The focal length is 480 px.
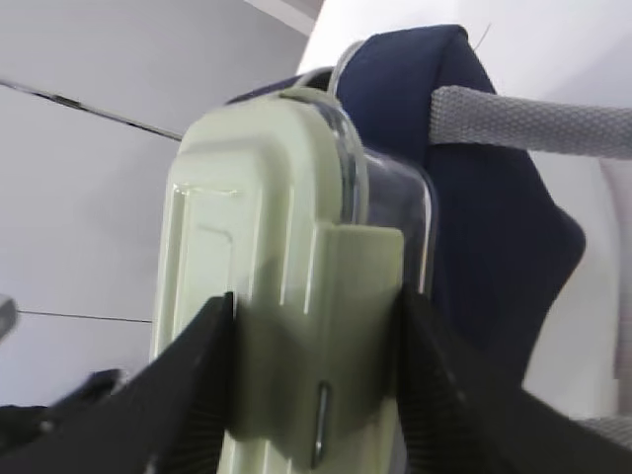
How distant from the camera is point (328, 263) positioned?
107 millimetres

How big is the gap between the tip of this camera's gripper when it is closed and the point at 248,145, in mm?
49

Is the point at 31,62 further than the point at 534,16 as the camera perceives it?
Yes

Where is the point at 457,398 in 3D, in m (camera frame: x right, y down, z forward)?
(0.021, 0.027, 0.073)

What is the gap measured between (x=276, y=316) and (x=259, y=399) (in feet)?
0.062

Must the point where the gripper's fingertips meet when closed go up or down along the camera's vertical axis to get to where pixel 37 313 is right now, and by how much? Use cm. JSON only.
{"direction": "down", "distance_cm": 14.4}

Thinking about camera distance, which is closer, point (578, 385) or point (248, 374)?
point (248, 374)

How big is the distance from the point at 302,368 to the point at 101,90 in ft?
3.171

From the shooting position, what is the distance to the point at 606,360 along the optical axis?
0.293 meters

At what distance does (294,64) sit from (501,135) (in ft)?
3.628

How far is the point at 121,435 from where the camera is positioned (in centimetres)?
6.4

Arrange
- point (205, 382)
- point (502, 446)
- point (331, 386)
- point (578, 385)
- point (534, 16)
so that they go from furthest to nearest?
point (534, 16), point (578, 385), point (331, 386), point (205, 382), point (502, 446)

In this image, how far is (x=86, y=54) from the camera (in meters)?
0.913

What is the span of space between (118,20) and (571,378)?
0.963 m

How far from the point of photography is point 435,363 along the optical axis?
0.276 feet

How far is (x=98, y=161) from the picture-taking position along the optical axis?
3.007 feet

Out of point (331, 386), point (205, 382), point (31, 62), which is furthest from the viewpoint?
point (31, 62)

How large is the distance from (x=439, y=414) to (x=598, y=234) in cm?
28.3

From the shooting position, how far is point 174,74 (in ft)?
3.333

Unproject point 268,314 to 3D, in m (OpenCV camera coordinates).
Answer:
(-0.012, 0.022, 0.114)

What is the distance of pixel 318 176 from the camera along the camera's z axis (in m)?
0.112

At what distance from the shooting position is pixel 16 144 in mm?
842

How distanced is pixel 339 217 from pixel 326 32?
0.543 m

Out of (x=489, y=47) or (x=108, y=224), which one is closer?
(x=489, y=47)

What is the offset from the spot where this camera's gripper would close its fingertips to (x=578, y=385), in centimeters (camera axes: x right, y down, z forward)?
(16.2, 7.8, 18.1)

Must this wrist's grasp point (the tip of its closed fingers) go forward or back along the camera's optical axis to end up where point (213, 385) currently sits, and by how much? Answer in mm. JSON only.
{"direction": "back", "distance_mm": 30}

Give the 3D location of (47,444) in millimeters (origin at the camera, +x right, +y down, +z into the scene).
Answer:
(-34, 29, 62)
